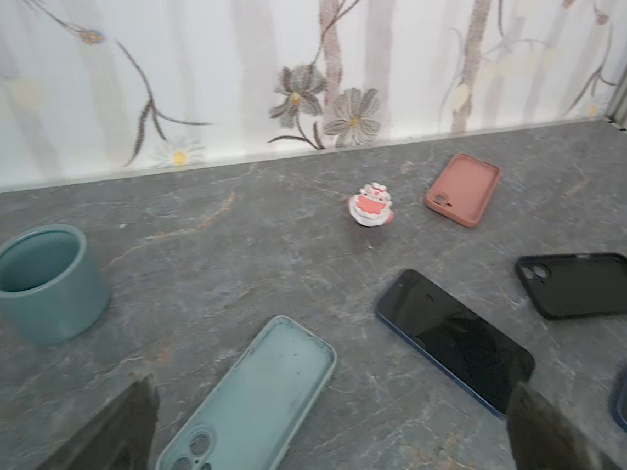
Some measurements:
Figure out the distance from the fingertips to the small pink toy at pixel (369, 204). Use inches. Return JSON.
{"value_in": 14.3}
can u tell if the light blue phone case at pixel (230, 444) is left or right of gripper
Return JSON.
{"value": "left"}
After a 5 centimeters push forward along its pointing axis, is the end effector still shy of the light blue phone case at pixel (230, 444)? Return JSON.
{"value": true}
